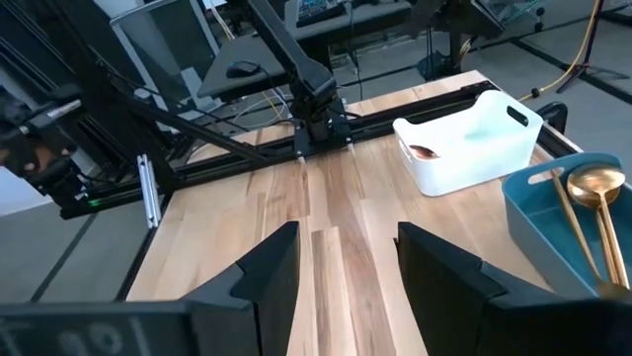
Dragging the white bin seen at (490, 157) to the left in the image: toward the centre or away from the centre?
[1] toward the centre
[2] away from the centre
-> [1] toward the centre
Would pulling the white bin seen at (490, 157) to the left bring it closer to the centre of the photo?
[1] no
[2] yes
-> [2] yes
